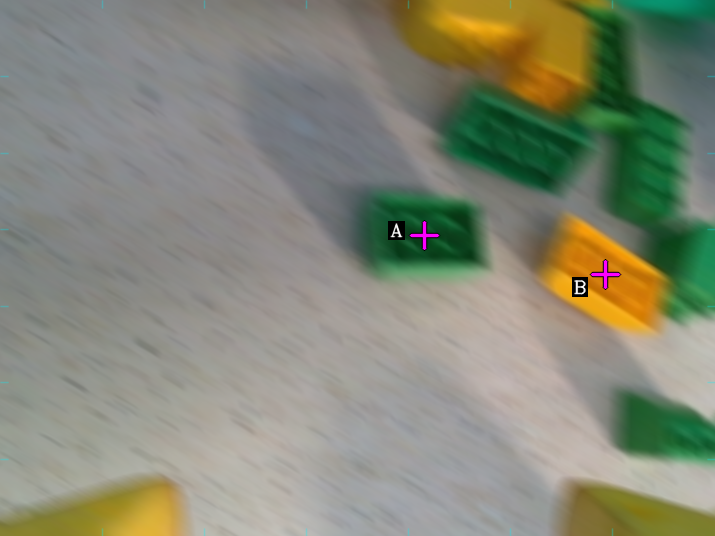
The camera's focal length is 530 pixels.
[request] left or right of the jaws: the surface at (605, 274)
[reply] Right
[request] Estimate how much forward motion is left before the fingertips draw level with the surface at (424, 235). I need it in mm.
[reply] 148 mm
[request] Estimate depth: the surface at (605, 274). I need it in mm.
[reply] 259 mm
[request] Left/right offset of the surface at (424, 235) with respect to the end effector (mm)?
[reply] 22 mm right
